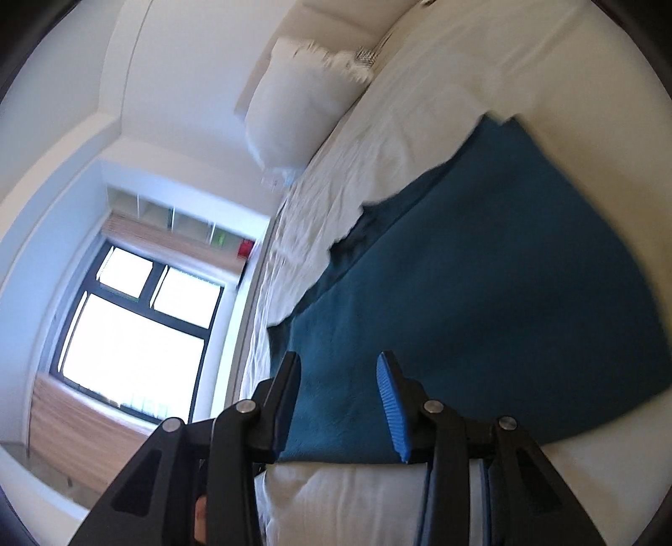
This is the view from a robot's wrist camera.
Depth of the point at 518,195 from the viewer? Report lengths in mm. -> Around 124 mm
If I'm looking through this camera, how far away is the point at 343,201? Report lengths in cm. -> Around 46.9 cm
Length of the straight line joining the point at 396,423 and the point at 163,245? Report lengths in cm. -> Around 261.5 cm
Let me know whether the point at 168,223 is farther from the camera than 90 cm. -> Yes
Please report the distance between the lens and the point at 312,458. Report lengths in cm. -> Around 23.6 cm
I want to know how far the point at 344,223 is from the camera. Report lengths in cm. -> Around 42.8 cm
